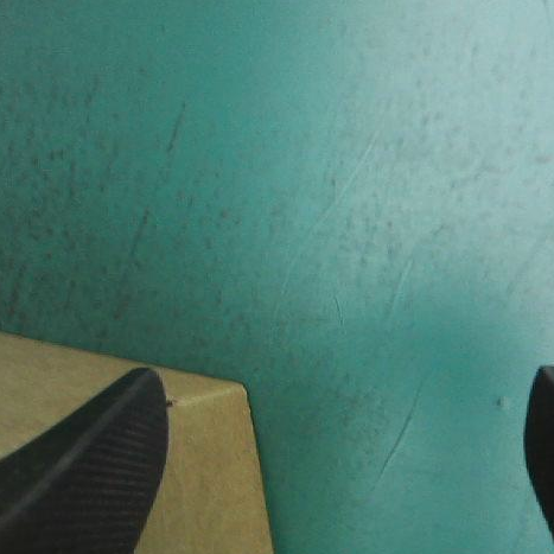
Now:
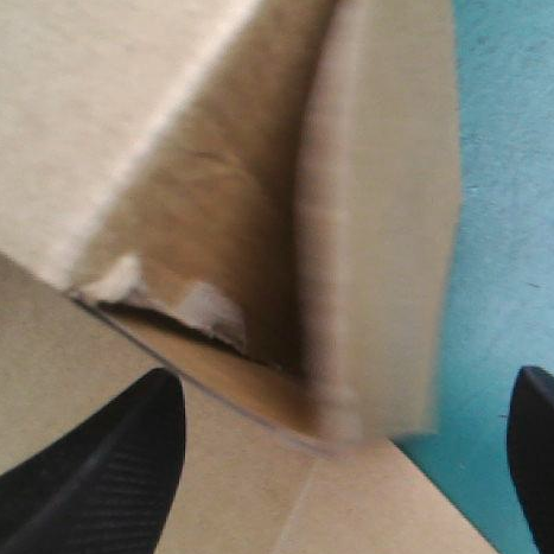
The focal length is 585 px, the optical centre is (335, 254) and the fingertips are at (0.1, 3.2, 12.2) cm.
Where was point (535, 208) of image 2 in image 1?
[317, 379]
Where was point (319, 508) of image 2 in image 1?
out of view
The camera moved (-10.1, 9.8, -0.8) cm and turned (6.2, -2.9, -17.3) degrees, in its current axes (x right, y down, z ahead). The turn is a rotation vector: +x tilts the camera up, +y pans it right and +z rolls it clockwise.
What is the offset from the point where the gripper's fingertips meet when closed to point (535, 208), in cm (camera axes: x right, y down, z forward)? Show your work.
Same point in image 1: (317, 379)
Lens distortion: small
Corrected for the turn = (317, 379) rotated by (-6.2, 2.9, 17.3) degrees = (299, 439)
Parallax in x = 299 − 535 = -236 px
Pixels from centre = 299 − 335 = -36 px
Depth = (focal length × move right − pixels from centre × move ahead) / parallax = (585 × (-10.1) − (-36) × (-0.8)) / (-236) = (-5908.5 − 28.8) / (-236) = -5937.3 / (-236) = 25.2 cm
Right of the camera = (x − centre x) × depth / focal length = (535 − 335) × 25.2 / 585 = 8.6 cm
Down from the camera = (y − centre y) × depth / focal length = (208 − 254) × 25.2 / 585 = -2.0 cm
From the fingertips = (right, down, depth) − fingertips = (8.6, -2.0, 25.2) − (0.1, 3.2, 12.2) = (8.5, -5.2, 13.0) cm
Between the fingers? no
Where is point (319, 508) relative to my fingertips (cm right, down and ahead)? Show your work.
Same point in image 1: out of view, so can't triangulate
Depth by eye ≈ 24.2 cm
Right of the camera = (x − centre x) × depth / focal length = (319 − 335) × 24.2 / 585 = -0.7 cm
Down from the camera = (y − centre y) × depth / focal length = (508 − 254) × 24.2 / 585 = 10.5 cm
From the fingertips = (right, down, depth) − fingertips = (-0.7, 10.5, 24.2) − (0.1, 3.2, 12.2) = (-0.8, 7.3, 12.0) cm
Between the fingers? no
